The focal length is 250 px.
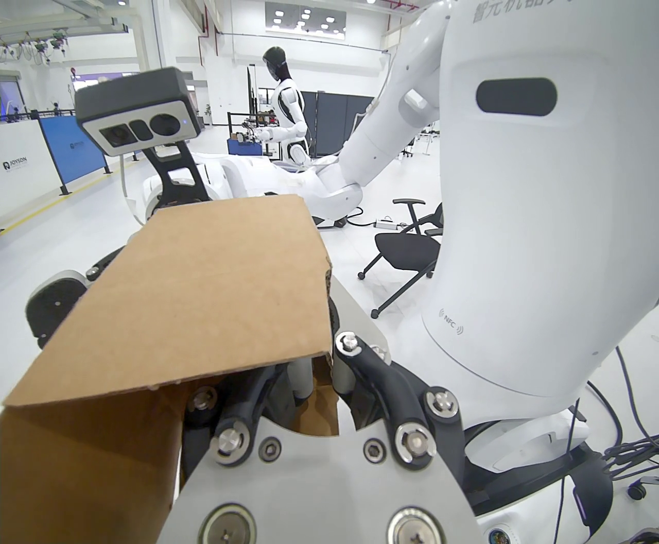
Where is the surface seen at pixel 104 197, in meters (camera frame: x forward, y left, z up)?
(3.194, 2.940, 1.100)

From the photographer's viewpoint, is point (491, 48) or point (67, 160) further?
point (67, 160)

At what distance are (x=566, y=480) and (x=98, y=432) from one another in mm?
1003

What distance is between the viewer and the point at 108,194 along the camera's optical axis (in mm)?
3299

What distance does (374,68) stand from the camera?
6.002 metres

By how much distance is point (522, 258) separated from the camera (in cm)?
21.1

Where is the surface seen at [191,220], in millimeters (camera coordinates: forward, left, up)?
(115, 61, 27)

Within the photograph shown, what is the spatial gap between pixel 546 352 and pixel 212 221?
308 mm

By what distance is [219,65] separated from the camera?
5495 millimetres

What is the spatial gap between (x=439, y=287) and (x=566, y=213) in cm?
15.5

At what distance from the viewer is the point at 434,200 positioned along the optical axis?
3768 mm

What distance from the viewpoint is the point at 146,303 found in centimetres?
6.8

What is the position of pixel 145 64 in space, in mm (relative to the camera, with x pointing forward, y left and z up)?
(4686, 3614, 4417)

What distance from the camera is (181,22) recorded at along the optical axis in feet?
16.488

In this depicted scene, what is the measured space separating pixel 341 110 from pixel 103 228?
4.612 metres

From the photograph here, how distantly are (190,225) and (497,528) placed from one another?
83.4 cm

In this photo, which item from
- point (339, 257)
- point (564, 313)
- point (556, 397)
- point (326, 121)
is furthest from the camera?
point (326, 121)

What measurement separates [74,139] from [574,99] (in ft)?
17.435

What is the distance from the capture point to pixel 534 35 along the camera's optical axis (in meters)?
0.136

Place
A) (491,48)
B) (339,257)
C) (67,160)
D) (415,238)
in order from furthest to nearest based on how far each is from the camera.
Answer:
1. (67,160)
2. (339,257)
3. (415,238)
4. (491,48)

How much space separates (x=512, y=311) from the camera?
0.232 metres

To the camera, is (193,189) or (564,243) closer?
(564,243)
